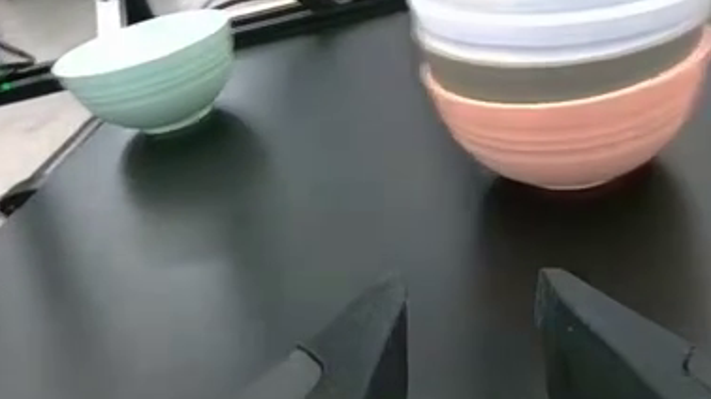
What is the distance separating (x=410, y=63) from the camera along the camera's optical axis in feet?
1.798

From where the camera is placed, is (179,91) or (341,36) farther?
(341,36)

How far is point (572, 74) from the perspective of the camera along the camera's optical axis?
0.251 m

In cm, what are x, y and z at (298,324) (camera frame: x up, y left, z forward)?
(-6.2, 2.8, 30.9)

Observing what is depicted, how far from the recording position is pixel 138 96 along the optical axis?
505 millimetres

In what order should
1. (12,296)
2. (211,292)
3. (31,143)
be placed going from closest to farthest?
(211,292) → (12,296) → (31,143)

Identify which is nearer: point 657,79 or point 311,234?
point 657,79

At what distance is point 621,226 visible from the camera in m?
0.297

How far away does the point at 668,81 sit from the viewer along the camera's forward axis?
0.251 meters

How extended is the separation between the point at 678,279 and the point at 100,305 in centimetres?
31.3

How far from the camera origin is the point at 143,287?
37.6 centimetres

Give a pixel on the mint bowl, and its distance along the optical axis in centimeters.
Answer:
[151, 66], 49.0 centimeters

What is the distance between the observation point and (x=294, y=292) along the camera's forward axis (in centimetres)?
33.1

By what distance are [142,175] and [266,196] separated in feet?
0.458

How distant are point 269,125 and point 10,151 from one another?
3040 millimetres

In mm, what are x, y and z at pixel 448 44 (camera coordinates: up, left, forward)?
(71, -43, 275)

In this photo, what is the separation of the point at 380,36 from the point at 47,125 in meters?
3.132

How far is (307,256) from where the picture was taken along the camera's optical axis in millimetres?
353
